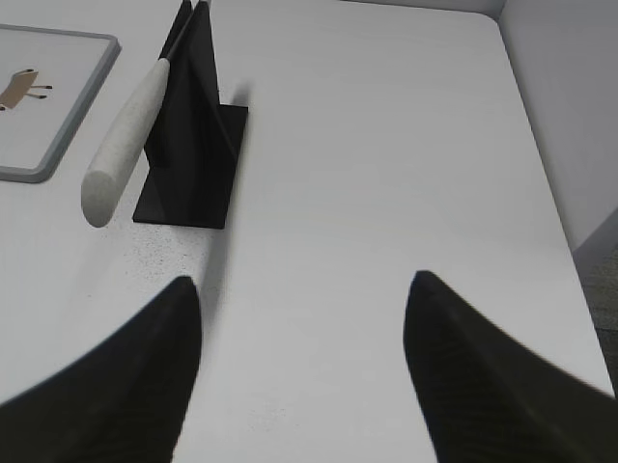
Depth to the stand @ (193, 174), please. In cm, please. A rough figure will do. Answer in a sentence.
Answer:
Along the camera's viewing axis, the stand @ (193, 174) is 41 cm out.
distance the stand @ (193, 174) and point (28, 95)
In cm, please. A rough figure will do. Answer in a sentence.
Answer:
From the stand @ (193, 174) to point (28, 95) it is 23 cm.
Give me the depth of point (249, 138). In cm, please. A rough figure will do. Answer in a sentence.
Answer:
Point (249, 138) appears at a camera distance of 48 cm.
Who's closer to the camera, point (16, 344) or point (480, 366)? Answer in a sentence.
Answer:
Comparing point (16, 344) with point (480, 366), the nearer to the camera is point (480, 366).
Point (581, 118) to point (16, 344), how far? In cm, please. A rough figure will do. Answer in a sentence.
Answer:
In the real scene, point (581, 118) and point (16, 344) are separated by 50 cm, point to point.
